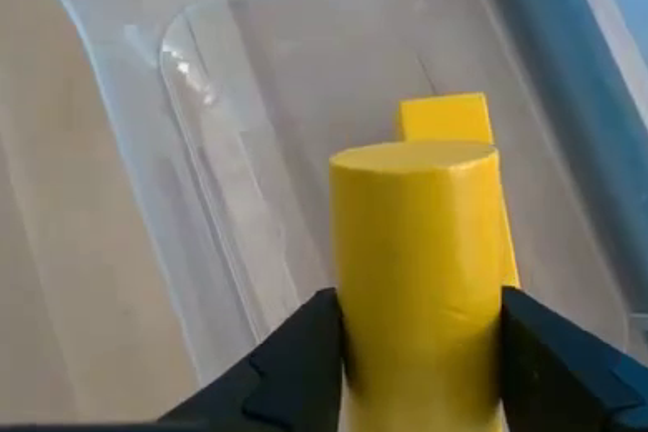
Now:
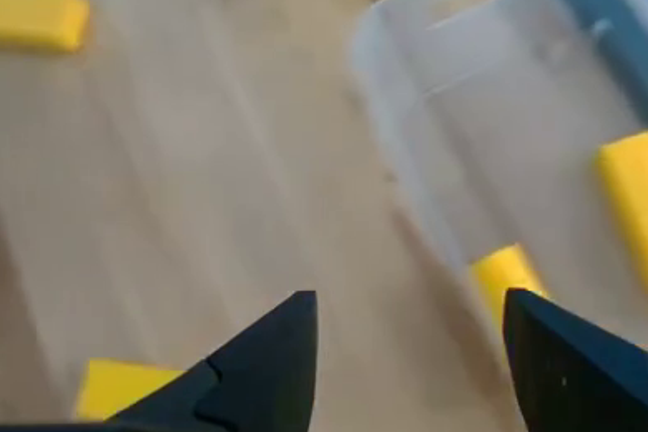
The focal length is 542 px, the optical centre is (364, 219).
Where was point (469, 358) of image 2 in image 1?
hidden
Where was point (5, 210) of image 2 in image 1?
out of view
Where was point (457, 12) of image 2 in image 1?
out of view
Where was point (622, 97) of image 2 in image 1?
[504, 38]
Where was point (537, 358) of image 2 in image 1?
on the gripper
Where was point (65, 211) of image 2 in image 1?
out of view
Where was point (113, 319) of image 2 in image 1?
out of view
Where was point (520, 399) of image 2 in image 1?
on the gripper
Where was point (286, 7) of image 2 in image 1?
out of view
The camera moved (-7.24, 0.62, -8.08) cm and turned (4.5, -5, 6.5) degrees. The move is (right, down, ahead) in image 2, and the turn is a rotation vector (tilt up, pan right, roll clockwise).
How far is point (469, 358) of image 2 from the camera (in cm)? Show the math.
Same point in image 1: hidden, so can't triangulate
Estimated depth ≈ 25.3 cm
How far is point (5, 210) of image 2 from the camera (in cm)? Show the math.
Same point in image 1: out of view, so can't triangulate
Estimated depth ≈ 27.6 cm
